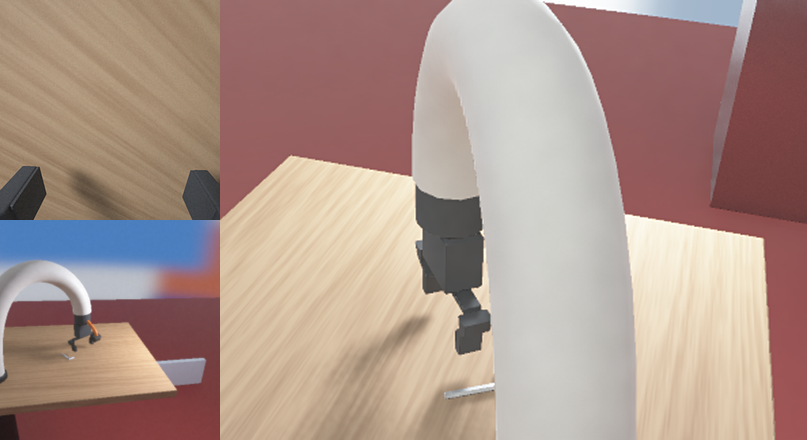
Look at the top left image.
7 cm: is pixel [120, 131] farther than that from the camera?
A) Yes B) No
A

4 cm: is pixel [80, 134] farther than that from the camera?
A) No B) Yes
B

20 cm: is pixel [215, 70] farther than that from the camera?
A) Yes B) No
B

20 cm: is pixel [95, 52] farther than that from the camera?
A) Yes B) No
B

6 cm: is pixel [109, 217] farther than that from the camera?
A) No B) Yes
B

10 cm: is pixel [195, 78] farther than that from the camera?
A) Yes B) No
B

